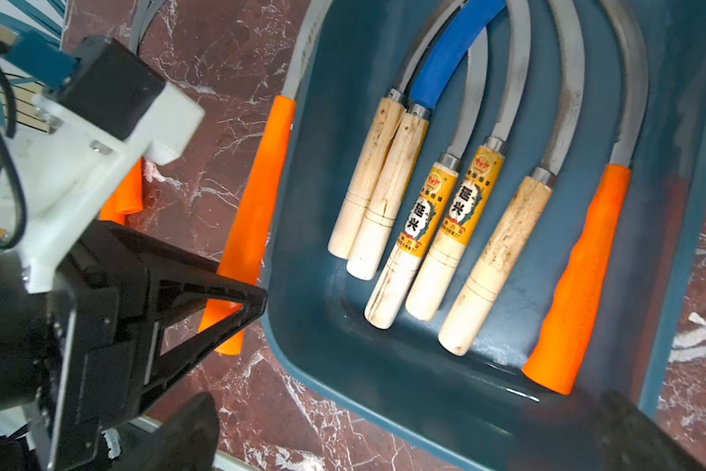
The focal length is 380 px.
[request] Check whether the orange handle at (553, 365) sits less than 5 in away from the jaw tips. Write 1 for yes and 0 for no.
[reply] 0
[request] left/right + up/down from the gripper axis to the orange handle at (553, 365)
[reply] 3.8 in to the right and 4.6 in down
